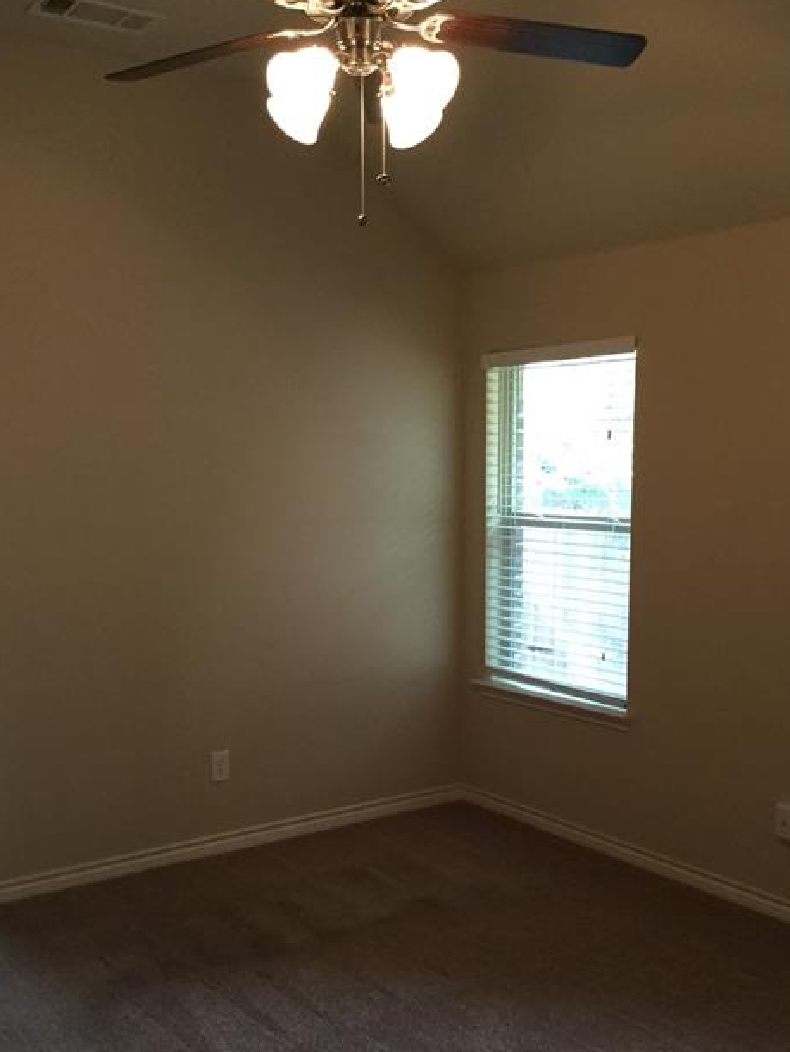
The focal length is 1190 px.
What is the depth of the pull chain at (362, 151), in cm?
267.6
